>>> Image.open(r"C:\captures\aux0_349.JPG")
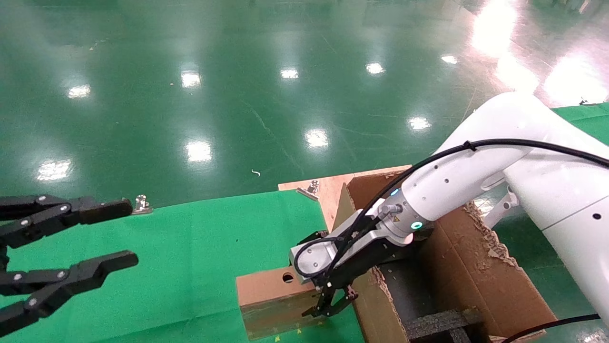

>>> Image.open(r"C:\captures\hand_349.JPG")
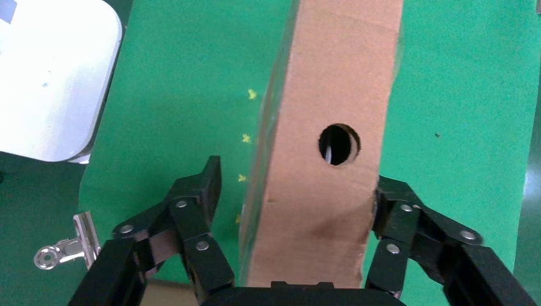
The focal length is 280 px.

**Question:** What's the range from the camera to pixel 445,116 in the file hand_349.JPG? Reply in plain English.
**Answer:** Roughly 16.1 inches.

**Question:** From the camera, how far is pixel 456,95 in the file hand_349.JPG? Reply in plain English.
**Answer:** Maybe 16.2 inches.

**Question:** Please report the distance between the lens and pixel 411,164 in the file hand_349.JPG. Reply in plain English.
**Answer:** Roughly 15.8 inches.

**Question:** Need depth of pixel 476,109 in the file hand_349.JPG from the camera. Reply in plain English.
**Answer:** Maybe 16.2 inches.

